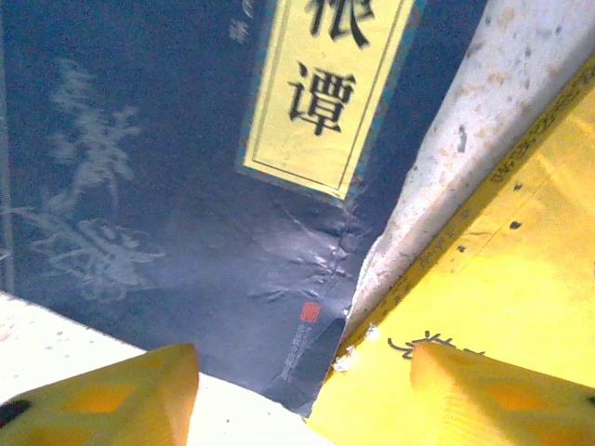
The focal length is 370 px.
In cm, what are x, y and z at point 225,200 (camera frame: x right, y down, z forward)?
(-2.2, -0.8, 10.9)

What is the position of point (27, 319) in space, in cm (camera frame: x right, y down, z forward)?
(-11.7, 4.0, 15.5)

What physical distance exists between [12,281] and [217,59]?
115 mm

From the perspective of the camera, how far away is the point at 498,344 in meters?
0.118

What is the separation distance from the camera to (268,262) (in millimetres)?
115

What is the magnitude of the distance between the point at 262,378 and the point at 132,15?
4.69 inches

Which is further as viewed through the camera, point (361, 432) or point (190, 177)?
point (361, 432)

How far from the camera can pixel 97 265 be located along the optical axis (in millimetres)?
126

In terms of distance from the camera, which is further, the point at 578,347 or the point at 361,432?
the point at 361,432

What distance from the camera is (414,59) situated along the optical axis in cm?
8.1

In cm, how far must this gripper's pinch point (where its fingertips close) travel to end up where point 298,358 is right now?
3.4

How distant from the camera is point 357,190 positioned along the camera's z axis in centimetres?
9.9

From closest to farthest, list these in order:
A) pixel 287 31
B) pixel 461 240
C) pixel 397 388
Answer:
pixel 287 31, pixel 461 240, pixel 397 388

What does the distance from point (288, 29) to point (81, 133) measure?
0.070 meters

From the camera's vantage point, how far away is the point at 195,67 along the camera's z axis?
0.316 feet

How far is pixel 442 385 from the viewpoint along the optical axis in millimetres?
75

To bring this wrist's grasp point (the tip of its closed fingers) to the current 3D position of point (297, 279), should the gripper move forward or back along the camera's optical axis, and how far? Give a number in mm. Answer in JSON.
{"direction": "forward", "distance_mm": 22}

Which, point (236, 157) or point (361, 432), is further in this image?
point (361, 432)

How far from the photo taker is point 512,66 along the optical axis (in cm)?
9.9

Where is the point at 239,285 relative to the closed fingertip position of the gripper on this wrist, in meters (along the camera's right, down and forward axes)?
(-0.021, -0.015, 0.026)

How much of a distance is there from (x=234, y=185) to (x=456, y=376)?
7.4 cm

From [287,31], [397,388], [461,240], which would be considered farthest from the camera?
[397,388]

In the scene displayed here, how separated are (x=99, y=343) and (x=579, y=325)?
0.592 feet

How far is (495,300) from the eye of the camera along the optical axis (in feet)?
0.370

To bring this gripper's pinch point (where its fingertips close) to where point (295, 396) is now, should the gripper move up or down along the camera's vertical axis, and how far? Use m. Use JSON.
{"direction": "down", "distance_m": 0.026}

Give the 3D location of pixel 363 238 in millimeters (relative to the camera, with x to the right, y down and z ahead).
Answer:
(18, 3, 104)

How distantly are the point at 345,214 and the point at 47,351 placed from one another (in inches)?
5.94
